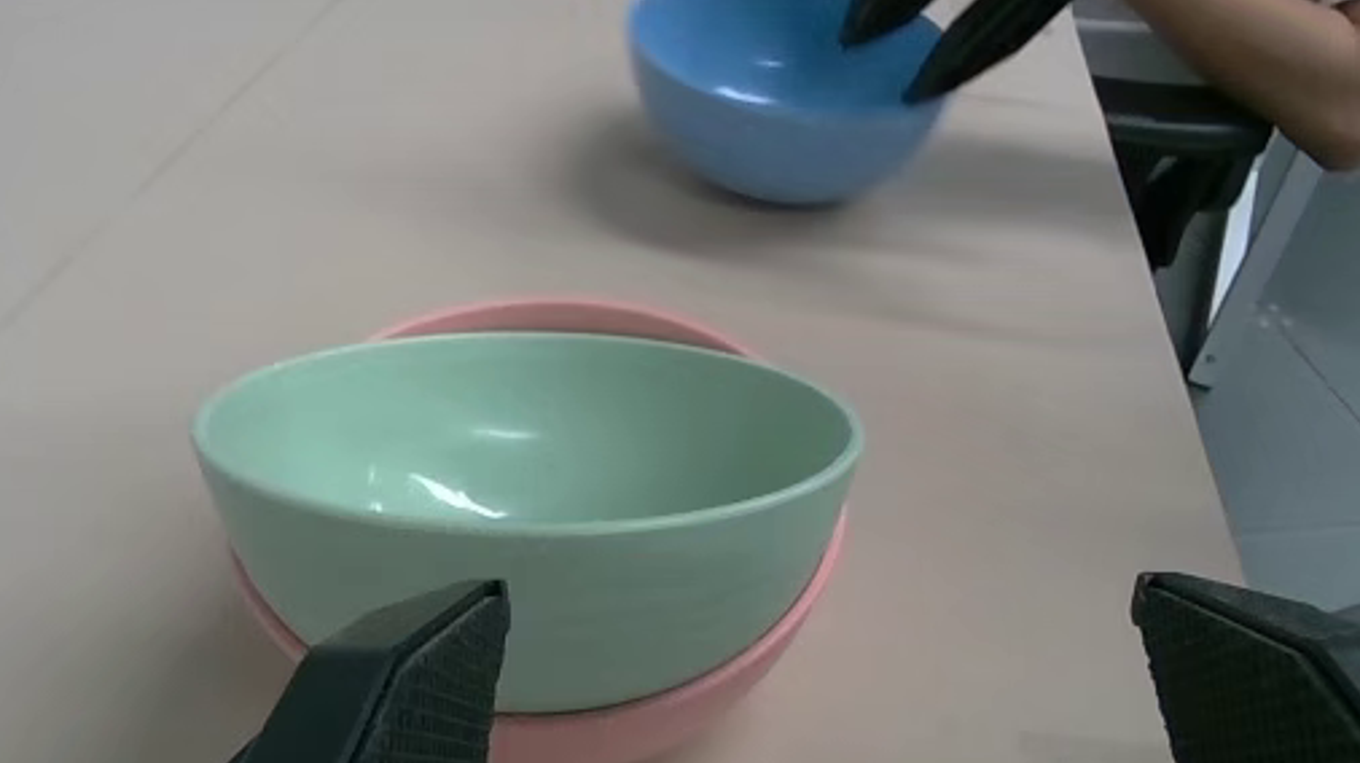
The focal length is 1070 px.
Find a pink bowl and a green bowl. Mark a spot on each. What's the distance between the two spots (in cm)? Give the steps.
Pink bowl: at (675, 713), depth ≈ 20.3 cm
Green bowl: at (525, 498), depth ≈ 27.2 cm
Gap in the image plane ≈ 6.0 cm
Depth gap = 27.2 − 20.3 = 6.9 cm
Straight-line distance = √(gap in the image plane² + depth gap²) = √(6.0² + 6.9²) = 9.1 cm
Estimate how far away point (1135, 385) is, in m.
0.371
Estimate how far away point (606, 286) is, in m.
0.387
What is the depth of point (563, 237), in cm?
40.6
